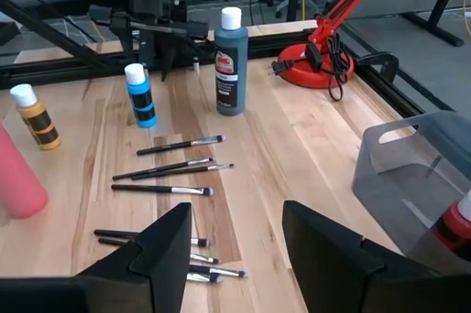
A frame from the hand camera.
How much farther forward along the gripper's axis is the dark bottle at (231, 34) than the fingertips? 35.4 cm.
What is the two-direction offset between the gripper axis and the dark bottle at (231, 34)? Right by 1.2 cm and up by 7.7 cm.
